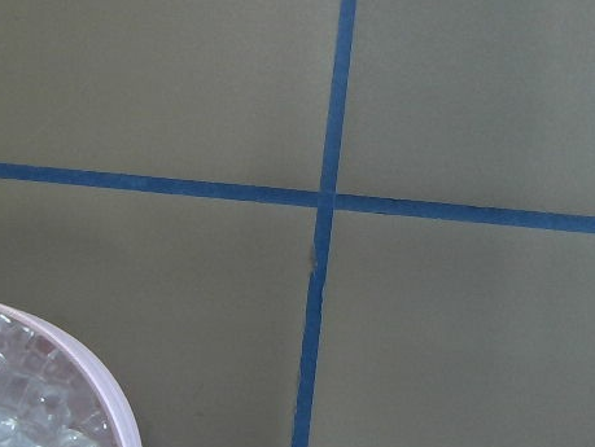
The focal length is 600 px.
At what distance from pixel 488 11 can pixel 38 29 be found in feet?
0.96

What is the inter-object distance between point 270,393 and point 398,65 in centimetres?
22.0

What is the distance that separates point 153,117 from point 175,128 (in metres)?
0.02

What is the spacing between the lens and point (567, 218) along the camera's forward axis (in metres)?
0.36

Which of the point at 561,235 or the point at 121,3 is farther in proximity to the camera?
the point at 121,3

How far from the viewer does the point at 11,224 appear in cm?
39.0

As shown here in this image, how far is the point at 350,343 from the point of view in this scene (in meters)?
0.36

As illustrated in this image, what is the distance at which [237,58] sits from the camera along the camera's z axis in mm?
389

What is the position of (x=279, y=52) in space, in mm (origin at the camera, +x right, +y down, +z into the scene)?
(-12, -110, 387)

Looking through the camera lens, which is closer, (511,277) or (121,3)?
(511,277)

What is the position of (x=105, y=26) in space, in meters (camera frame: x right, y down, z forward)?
(-0.127, -0.130, 0.399)

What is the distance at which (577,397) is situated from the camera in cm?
35.0

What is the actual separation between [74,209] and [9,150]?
0.197ft

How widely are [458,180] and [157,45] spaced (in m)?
0.21

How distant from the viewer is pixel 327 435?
14.15 inches

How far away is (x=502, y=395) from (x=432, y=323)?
0.06 metres

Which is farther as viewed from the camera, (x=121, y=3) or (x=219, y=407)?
(x=121, y=3)

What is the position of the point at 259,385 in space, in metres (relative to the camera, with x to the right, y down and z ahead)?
(-0.023, 0.100, 0.366)

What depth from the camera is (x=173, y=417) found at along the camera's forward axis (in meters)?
0.37

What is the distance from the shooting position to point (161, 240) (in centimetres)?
38.0

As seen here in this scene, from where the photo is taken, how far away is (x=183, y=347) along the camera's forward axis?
1.220 feet
